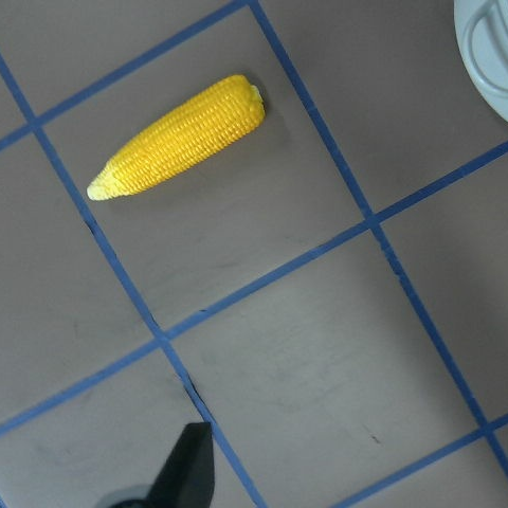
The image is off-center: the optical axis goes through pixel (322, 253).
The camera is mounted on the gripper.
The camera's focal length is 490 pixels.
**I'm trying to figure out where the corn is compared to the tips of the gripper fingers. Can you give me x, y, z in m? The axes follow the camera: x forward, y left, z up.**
0.267, 0.097, 0.182

